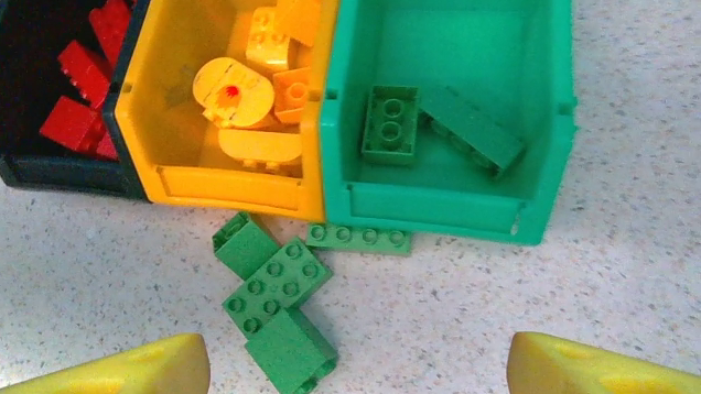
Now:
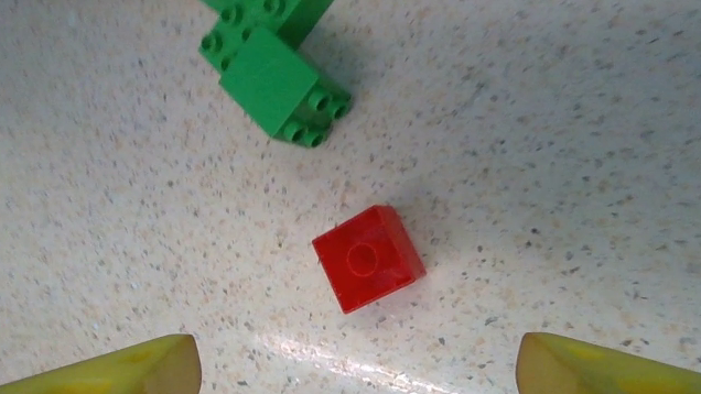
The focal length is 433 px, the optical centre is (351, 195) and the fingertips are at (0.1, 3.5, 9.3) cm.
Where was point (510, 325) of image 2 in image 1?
out of view
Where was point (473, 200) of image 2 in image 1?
out of view
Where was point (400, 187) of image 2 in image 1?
out of view
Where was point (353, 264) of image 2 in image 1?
out of view
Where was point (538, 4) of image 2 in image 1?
[467, 316]
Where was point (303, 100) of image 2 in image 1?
[313, 373]
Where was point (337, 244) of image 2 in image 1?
out of view
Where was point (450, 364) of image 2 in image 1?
out of view
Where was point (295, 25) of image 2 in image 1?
[302, 300]
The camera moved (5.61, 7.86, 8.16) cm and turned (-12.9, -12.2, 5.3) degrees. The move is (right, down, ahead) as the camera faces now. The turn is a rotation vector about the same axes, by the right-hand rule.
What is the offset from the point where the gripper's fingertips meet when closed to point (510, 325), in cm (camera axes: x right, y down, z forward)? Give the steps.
Same point in image 1: out of view, so can't triangulate
Estimated depth ≈ 16.3 cm
Right of the camera = (x − centre x) × depth / focal length = (510 − 351) × 16.3 / 433 = 6.0 cm
Down from the camera = (y − centre y) × depth / focal length = (325 − 195) × 16.3 / 433 = 4.9 cm
From the fingertips = (right, down, depth) − fingertips = (6.0, 4.9, 16.3) − (0.1, 3.5, 9.3) = (5.9, 1.4, 7.0) cm
Would the fingertips close on that exact spot? no
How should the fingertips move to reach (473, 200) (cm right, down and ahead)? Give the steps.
Same point in image 1: out of view, so can't triangulate
Estimated depth ≈ 17.0 cm
Right of the camera = (x − centre x) × depth / focal length = (473 − 351) × 17.0 / 433 = 4.8 cm
Down from the camera = (y − centre y) × depth / focal length = (200 − 195) × 17.0 / 433 = 0.2 cm
From the fingertips = (right, down, depth) − fingertips = (4.8, 0.2, 17.0) − (0.1, 3.5, 9.3) = (4.7, -3.3, 7.7) cm
Would the fingertips close on that exact spot? no
